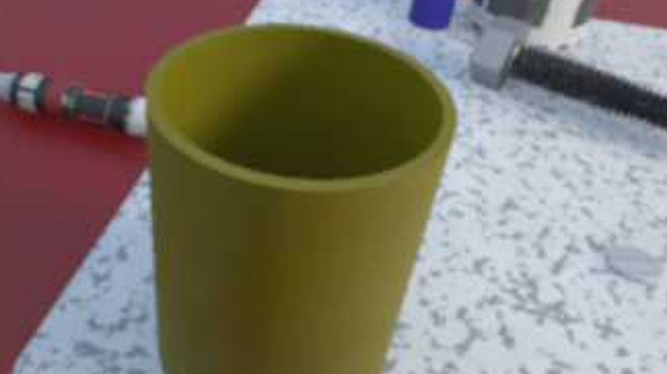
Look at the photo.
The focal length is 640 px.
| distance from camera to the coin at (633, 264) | 24.5 cm |
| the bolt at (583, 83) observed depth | 31.2 cm |
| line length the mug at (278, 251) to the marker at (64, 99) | 17.4 cm |
